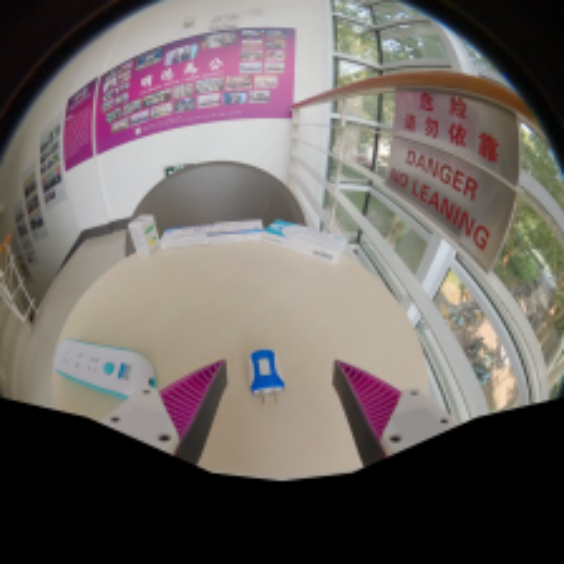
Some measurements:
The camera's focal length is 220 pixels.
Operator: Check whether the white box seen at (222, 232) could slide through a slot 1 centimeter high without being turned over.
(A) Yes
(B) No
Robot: (B)
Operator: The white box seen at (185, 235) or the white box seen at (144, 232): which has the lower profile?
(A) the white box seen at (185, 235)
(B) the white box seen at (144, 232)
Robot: (A)
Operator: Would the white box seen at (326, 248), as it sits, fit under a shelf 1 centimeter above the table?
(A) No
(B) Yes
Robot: (A)
